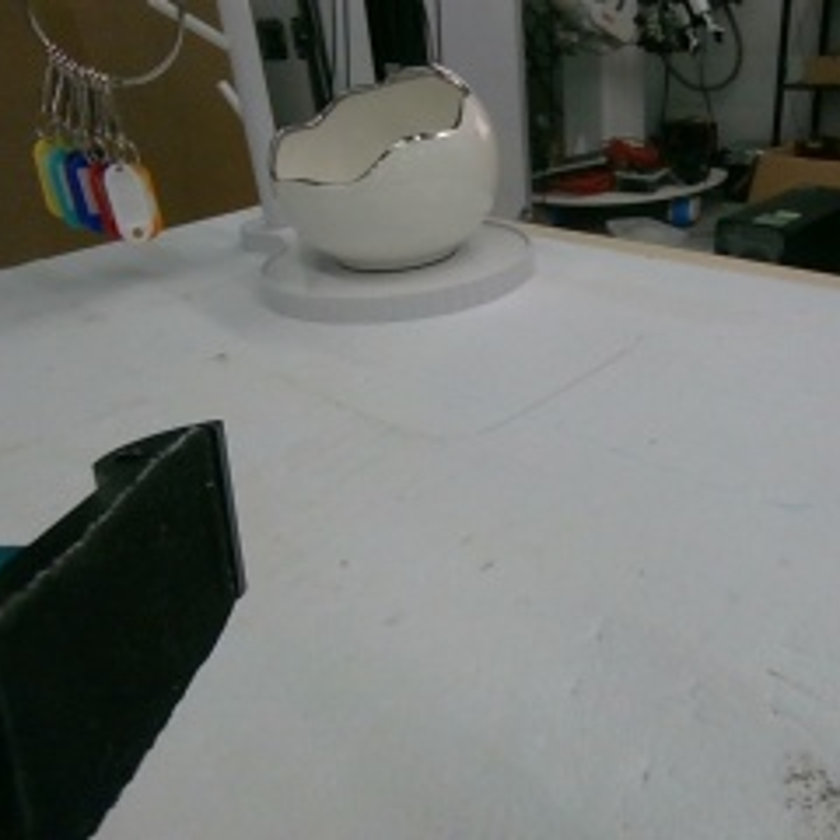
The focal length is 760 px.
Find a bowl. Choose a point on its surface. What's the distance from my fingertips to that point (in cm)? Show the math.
Where the fingertips would meet: at (577, 463), depth ≈ 11.2 cm
Bowl: at (386, 166), depth ≈ 39.1 cm
Ahead = object depth - fingertip depth = 39.1 - 11.2 = 27.9 cm
Right of the fingertips ≈ -7.6 cm
Down from the fingertips ≈ -13.6 cm
Distance = √(ahead² + right² + down²) = √(27.9² + (-7.6)² + (-13.6)²) = 32.0 cm
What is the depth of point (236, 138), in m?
1.915
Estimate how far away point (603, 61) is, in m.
2.816
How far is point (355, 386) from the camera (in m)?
0.341
